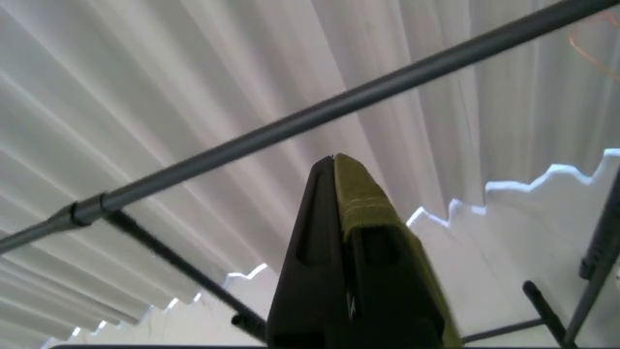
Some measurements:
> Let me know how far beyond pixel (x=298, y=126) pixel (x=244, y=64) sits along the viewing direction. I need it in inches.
About 23.8 inches.
